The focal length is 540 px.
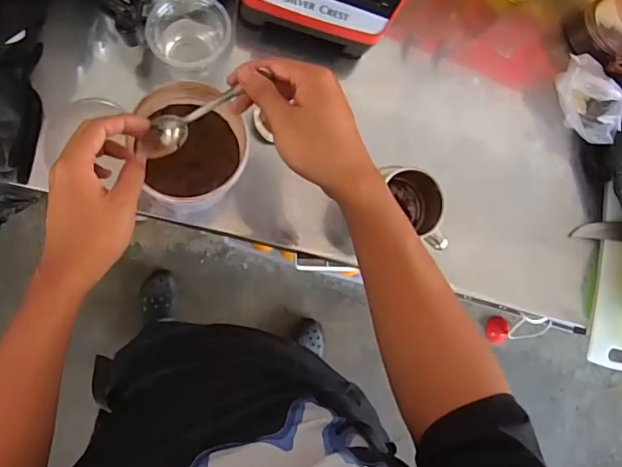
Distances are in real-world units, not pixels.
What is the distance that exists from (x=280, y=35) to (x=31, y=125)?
0.341 m

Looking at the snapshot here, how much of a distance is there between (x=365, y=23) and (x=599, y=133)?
0.374m

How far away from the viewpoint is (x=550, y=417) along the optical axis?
5.127 feet

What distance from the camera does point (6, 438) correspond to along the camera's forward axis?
0.292m

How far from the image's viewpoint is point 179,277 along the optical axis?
1369mm

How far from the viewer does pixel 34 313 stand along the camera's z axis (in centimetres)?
35.0

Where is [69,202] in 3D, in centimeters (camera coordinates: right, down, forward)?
(-18.3, -2.5, 37.9)

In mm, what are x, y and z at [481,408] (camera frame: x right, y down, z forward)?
(135, 129, 379)

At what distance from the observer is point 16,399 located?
1.026 ft

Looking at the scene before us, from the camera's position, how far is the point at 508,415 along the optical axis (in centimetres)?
36.9

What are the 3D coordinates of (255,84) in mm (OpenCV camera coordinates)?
(-43, -124, 431)

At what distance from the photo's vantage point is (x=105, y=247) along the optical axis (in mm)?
387

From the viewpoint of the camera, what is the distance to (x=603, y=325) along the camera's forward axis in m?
0.734

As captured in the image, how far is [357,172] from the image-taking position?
16.09 inches
